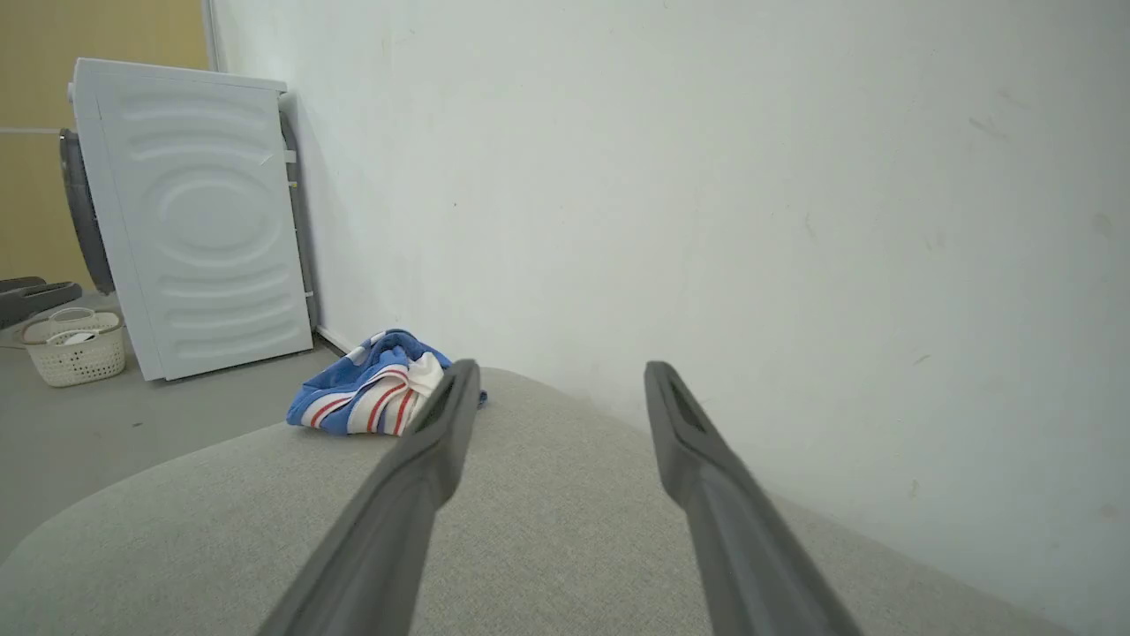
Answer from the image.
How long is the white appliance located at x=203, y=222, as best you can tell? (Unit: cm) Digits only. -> 91.2
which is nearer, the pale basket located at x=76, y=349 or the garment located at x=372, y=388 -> garment
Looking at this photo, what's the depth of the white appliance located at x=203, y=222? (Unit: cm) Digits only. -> 129.6
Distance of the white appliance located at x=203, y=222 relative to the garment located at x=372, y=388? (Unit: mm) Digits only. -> 1294
